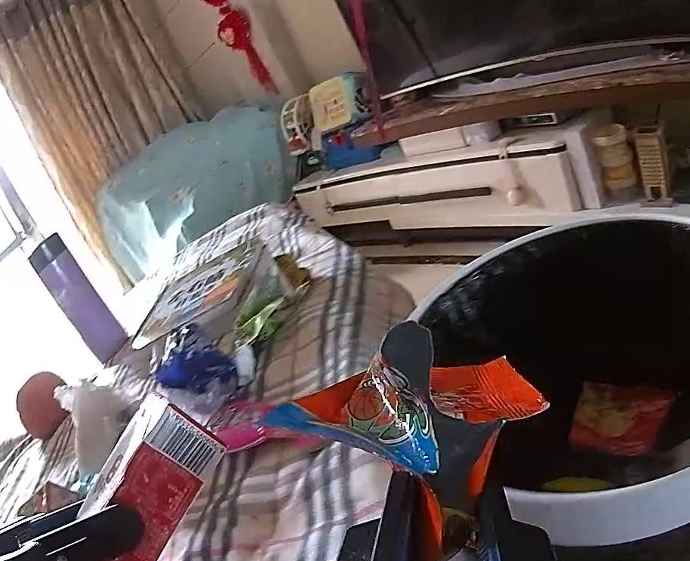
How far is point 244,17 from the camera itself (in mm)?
1734

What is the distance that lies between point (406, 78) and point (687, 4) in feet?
2.781

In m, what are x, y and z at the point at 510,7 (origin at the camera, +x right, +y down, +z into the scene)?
(0.382, -0.745, 1.021)

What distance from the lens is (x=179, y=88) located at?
232.7cm

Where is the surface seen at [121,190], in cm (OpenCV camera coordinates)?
(-101.0, -43.3, 189.0)

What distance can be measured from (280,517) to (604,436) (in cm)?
20.5

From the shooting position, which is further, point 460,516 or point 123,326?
point 123,326

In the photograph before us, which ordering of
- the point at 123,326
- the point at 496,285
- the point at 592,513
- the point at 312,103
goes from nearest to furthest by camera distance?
the point at 592,513 → the point at 496,285 → the point at 123,326 → the point at 312,103

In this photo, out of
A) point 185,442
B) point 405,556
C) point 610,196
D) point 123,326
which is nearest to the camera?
point 405,556

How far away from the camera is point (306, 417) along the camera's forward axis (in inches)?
5.10

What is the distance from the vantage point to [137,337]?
0.488 metres

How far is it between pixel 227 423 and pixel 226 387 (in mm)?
44

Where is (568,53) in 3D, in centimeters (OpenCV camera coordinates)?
(52.9, -61.4, 99.8)

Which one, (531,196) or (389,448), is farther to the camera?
(531,196)

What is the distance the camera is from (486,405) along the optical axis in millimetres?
126

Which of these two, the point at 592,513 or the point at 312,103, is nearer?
the point at 592,513

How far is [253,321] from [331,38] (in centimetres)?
163.0

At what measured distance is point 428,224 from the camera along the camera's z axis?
54.98 inches

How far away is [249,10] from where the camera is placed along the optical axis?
168.1cm

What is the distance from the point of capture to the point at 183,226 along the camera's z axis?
1.622 meters

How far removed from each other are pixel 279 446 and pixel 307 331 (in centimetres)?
10.4

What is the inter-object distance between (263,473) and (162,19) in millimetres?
2713

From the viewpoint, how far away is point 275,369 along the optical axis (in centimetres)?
32.2
